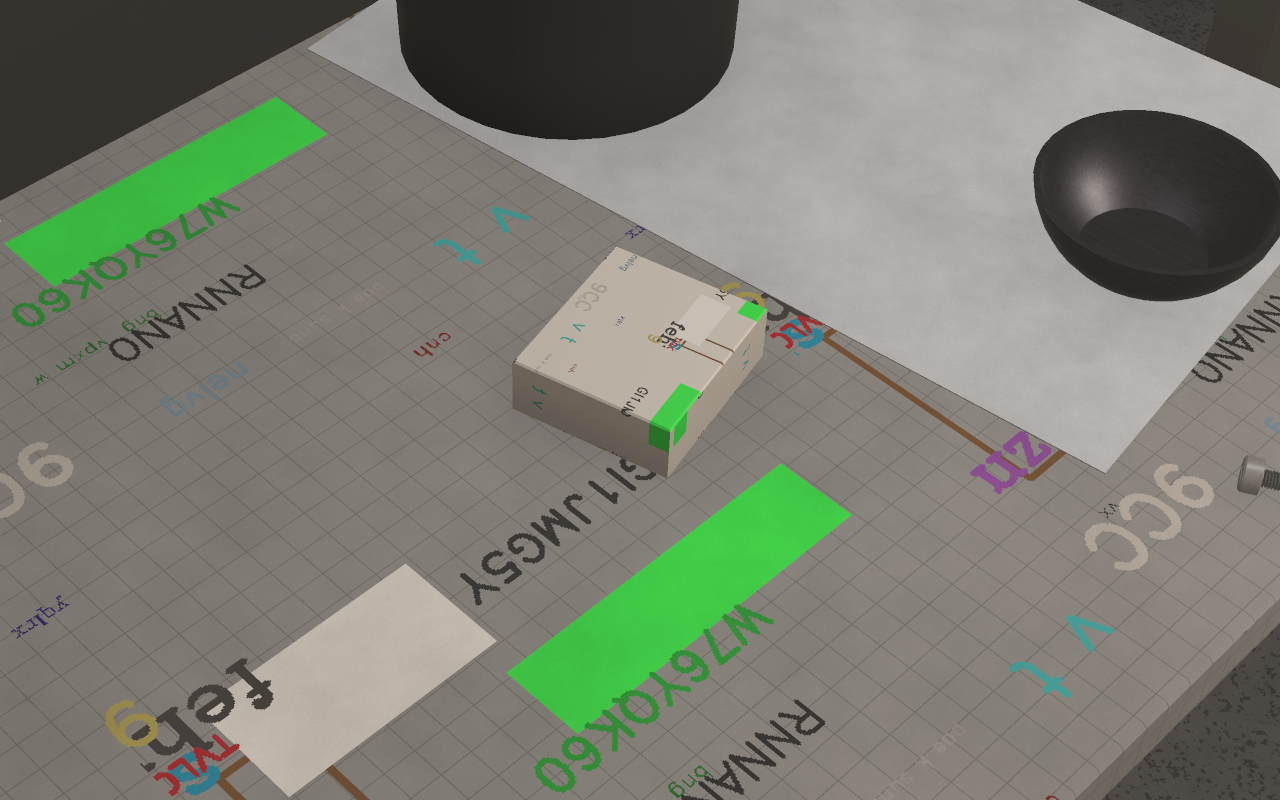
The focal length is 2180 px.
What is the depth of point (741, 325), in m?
0.896
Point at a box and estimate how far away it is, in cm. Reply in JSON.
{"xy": [639, 360], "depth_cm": 88.0}
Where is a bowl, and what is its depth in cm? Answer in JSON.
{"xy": [1156, 203], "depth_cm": 99.2}
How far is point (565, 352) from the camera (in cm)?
88.2
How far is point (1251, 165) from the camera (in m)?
0.966
